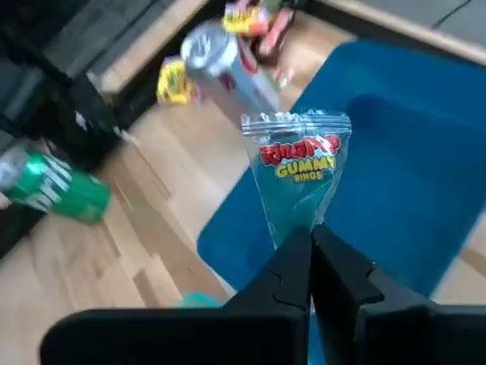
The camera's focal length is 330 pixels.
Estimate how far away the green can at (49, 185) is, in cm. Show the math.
Physical span: about 6.4 cm
Edges: (40, 209), (59, 160)
Span in the image = sqrt((59 - 40)^2 + (209 - 160)^2) = 53 px
Depth = focal length * physical span / span in the image = 330 * 6.4 / 53 = 39.8 cm
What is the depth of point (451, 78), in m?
0.276
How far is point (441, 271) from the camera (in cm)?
26.6
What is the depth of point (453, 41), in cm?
33.7
